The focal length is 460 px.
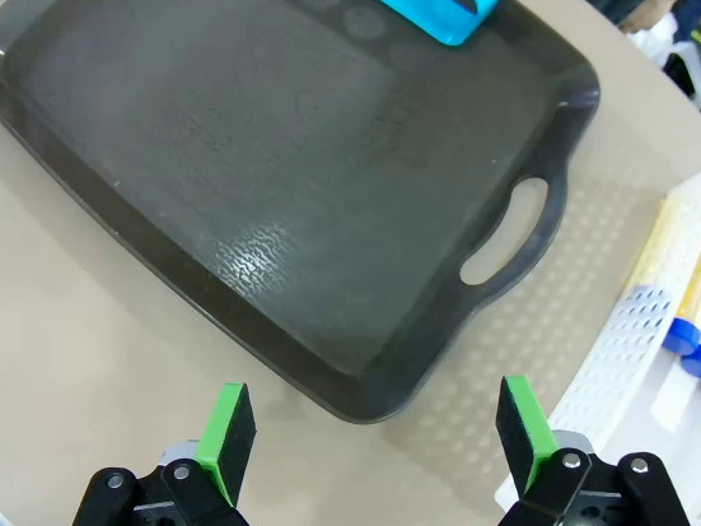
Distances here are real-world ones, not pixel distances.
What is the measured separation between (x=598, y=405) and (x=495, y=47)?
247mm

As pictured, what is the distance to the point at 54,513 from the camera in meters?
0.223

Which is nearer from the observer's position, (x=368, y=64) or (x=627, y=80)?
(x=368, y=64)

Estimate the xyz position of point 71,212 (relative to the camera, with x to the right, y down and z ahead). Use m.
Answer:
(-0.173, -0.031, 0.250)

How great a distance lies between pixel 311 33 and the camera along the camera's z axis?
0.279m

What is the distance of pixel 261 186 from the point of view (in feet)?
0.858

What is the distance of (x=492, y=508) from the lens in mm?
255

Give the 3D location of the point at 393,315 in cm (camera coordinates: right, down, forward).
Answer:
(2.4, 3.0, 26.1)

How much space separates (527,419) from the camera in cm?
10.8

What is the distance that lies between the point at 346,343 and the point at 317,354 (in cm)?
1.8

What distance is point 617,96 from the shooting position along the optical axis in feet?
1.011

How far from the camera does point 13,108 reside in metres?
0.235

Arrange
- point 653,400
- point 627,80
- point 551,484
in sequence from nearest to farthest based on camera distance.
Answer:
point 551,484
point 653,400
point 627,80

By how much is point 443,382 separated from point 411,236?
88 millimetres

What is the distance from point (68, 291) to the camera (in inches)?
9.62

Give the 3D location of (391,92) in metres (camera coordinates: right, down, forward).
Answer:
(0.025, -0.108, 0.279)

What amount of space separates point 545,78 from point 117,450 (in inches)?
14.80

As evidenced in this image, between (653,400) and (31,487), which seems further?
(653,400)

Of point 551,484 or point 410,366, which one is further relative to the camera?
point 410,366

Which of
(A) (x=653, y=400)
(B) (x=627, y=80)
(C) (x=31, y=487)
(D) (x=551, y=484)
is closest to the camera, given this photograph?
(D) (x=551, y=484)

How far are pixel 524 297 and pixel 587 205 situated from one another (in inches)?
3.28

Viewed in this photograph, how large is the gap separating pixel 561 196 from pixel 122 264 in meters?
0.261

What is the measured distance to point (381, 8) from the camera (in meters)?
0.288
